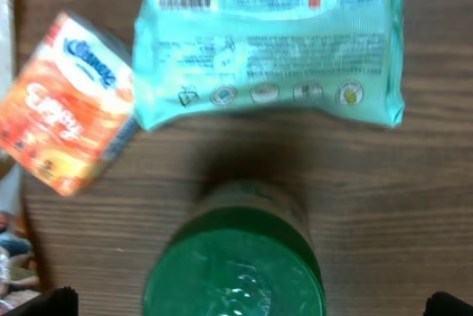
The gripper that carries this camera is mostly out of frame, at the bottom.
1. Would a 48 millimetres advance of the TCP along its approach vector fall short of the teal packet at pixel (251, 44)?
[a] Yes
[b] No
a
2. How much should the claw move across and up or down to aim at the teal packet at pixel (251, 44)?
[a] 1 millimetre left, 59 millimetres up
[b] 1 millimetre left, 59 millimetres down
a
3. How much further along its pointing direction must the tool tip go to reach the level of the small orange packet at pixel (62, 126)?
[a] 310 millimetres
[b] 552 millimetres
[c] 174 millimetres
[d] 98 millimetres
d
4. Tell me the horizontal and vertical moves to align the end effector with the small orange packet at pixel (62, 126).
[a] 93 millimetres left, 22 millimetres down
[b] 93 millimetres left, 22 millimetres up
[c] 93 millimetres right, 22 millimetres down
[d] 93 millimetres right, 22 millimetres up
b
